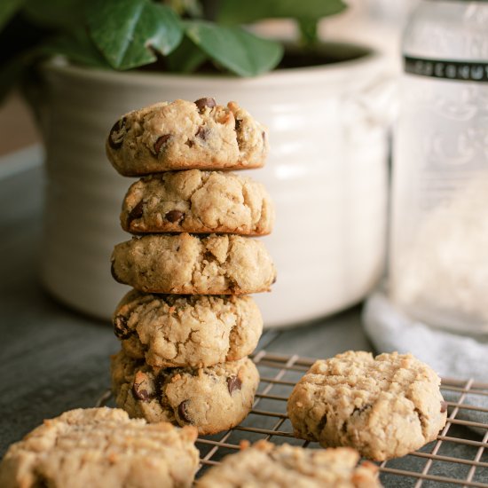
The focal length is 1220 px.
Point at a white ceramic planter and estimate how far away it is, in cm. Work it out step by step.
Position in the image: (295, 176)
Edges: (47, 176), (385, 184)
Apparent size = √((385 - 47)² + (184 - 176)²) = 338 px
Actual size ≈ 16.0 cm
Distance from the camera = focal length × actual size / apparent size = 1220 × 16.0 / 338 = 57.8 cm
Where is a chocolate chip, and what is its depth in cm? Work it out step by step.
Position in the image: (117, 134)
Edges: (113, 148), (122, 117)
Apparent size = √((122 - 113)² + (148 - 117)²) = 32 px
Actual size ≈ 1.2 cm
Distance from the camera = focal length × actual size / apparent size = 1220 × 1.2 / 32 = 45.8 cm
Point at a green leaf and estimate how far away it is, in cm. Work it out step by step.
Position in the image: (235, 48)
Edges: (186, 30), (277, 63)
Apparent size = √((277 - 186)² + (63 - 30)²) = 97 px
Actual size ≈ 4.3 cm
Distance from the camera = focal length × actual size / apparent size = 1220 × 4.3 / 97 = 54.1 cm
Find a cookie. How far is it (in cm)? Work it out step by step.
Position in the image: (193, 264)
Edges: (112, 261), (273, 266)
Apparent size = √((273 - 112)² + (266 - 261)²) = 161 px
Actual size ≈ 5.9 cm
Distance from the camera = focal length × actual size / apparent size = 1220 × 5.9 / 161 = 44.7 cm
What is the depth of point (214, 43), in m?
0.537
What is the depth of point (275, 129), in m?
0.555
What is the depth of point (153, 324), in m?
0.447
